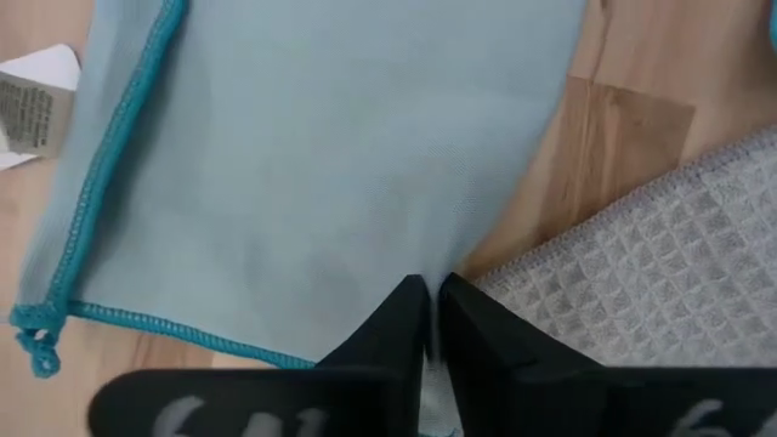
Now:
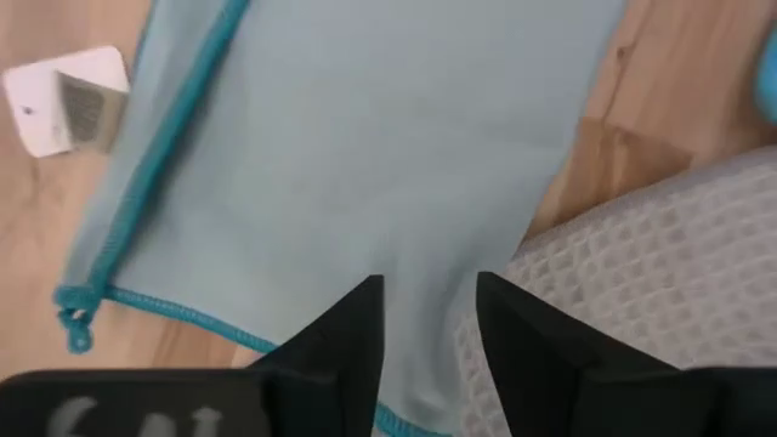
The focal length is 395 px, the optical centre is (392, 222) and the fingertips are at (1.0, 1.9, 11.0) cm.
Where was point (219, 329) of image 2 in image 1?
[196, 338]
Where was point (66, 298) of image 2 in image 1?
[24, 318]
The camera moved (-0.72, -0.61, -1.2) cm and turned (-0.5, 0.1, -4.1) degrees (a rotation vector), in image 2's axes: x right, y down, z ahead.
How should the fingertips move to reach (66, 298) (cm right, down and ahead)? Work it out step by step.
Match in image 1: (24, 318)
Lens distortion: small
Without the rotation = (24, 318) rotated by (0.5, -0.1, 4.1) degrees = (18, 288)
Parallax in x = 18 - 66 = -48 px
Pixels from centre = 18 - 392 = -374 px
Depth = (focal length × move right - pixels from centre × move ahead) / parallax = (395 × (-0.72) - (-374) × (-1.2)) / (-48) = (-284.4 - 448.8) / (-48) = -733.2 / (-48) = 15.3 cm
Right of the camera ≈ -12.8 cm
Down from the camera ≈ 3.0 cm
From the fingertips = (right, down, depth) - fingertips = (-12.8, 3.0, 15.3) - (1.0, 1.9, 11.0) = (-13.8, 1.1, 4.3) cm
Is that point where the fingertips would close? no
